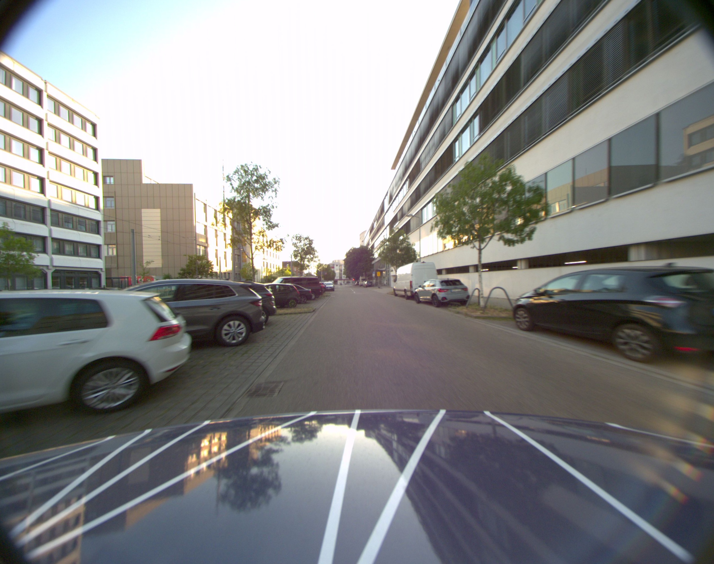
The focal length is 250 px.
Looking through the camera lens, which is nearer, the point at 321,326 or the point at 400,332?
the point at 400,332

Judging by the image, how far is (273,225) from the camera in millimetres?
11905

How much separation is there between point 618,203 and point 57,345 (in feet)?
46.8

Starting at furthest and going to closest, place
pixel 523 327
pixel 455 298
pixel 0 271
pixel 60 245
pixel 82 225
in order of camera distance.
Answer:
pixel 82 225 > pixel 60 245 > pixel 0 271 > pixel 455 298 > pixel 523 327

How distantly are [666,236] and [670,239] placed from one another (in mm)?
138

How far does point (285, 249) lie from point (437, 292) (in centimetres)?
793

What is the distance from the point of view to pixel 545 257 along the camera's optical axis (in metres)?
12.0

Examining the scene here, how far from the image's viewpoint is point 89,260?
104ft

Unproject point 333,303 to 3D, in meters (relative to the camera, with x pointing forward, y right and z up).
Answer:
(18.48, -1.86, -1.39)

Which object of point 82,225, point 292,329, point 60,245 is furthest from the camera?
point 82,225

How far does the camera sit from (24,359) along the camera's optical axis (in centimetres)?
261

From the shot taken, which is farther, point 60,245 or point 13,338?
point 60,245

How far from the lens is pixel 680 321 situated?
3571 millimetres

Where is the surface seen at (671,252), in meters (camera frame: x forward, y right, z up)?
(8.23, 10.30, 1.05)

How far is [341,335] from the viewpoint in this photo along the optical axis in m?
7.83

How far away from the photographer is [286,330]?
8794 mm

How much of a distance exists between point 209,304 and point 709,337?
855 cm

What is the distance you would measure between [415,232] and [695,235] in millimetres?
26977

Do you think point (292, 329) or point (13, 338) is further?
point (292, 329)

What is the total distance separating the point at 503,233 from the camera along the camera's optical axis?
28.6ft

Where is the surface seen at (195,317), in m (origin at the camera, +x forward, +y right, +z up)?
(5.50, -3.57, -0.71)

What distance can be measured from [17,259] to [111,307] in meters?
24.0

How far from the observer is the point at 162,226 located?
49.4 meters
